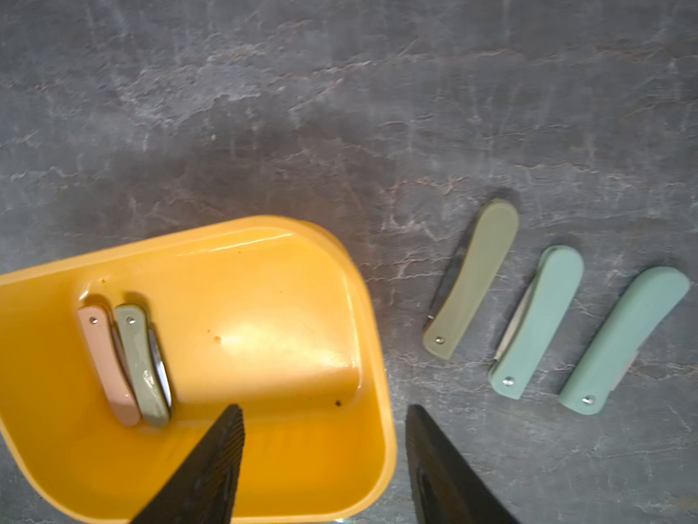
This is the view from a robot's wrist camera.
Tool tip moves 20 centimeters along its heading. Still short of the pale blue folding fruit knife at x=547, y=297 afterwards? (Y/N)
N.
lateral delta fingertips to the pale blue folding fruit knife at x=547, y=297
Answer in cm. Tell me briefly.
It comes to 14 centimeters right.
